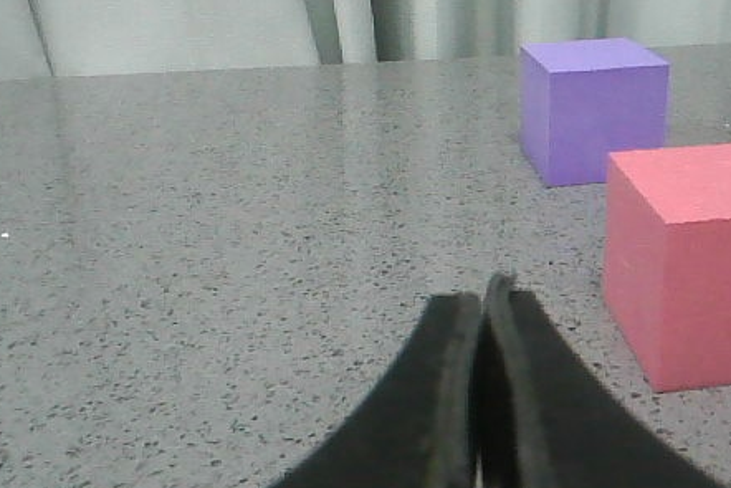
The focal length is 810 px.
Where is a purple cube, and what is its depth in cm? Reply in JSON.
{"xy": [591, 108], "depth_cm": 39.1}
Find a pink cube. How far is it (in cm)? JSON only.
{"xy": [725, 260], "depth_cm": 23.9}
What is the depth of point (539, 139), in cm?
41.1
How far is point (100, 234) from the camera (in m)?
0.36
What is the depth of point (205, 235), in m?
0.36
